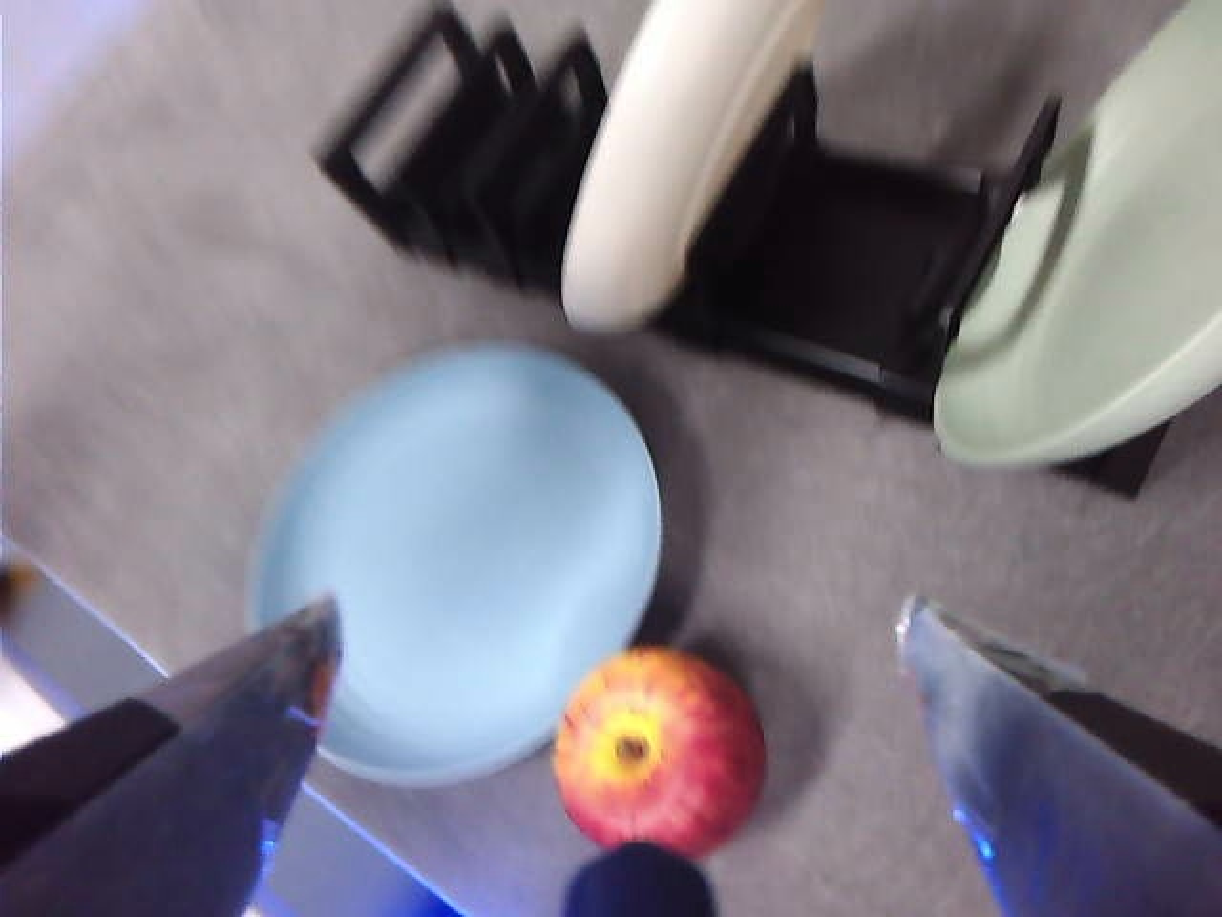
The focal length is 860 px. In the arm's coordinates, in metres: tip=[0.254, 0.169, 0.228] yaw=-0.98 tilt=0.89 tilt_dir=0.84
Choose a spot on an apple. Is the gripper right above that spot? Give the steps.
Apple: at (659, 751)
Where the gripper would land: (790, 792)
Offset right in the image ≈ -0.038 m
Offset up in the image ≈ 0.008 m
Image right, in the arm's axes = (cos(yaw), sin(yaw)) = (cos(-0.98), sin(-0.98)) = (0.557, -0.830)
Image up, in the arm's axes = (-sin(yaw), cos(yaw)) = (0.830, 0.557)
Move = offset right × image right + offset up × image up = -0.038 × (0.557, -0.830) + 0.008 × (0.830, 0.557) = (-0.015, 0.036) m
Target = tip + move = (0.254, 0.169) + (-0.015, 0.036) = (0.239, 0.205) m
Distance to move = √((-0.015)² + 0.036²) = 0.039 m
Lined up (within 0.02 m)? 0.039 ≥ 0.02, so no
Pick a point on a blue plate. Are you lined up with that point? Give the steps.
Blue plate: at (461, 554)
Where the gripper would land: (790, 792)
Offset right in the image ≈ -0.144 m
Offset up in the image ≈ 0.108 m
Image right, in the arm's axes = (cos(yaw), sin(yaw)) = (cos(-0.98), sin(-0.98)) = (0.557, -0.830)
Image up, in the arm's axes = (-sin(yaw), cos(yaw)) = (0.830, 0.557)
Move = offset right × image right + offset up × image up = -0.144 × (0.557, -0.830) + 0.108 × (0.830, 0.557) = (0.009, 0.180) m
Target = tip + move = (0.254, 0.169) + (0.009, 0.180) = (0.263, 0.349) m
Distance to move = √(0.009² + 0.180²) = 0.180 m
Lined up (within 0.02 m)? 0.180 ≥ 0.02, so no
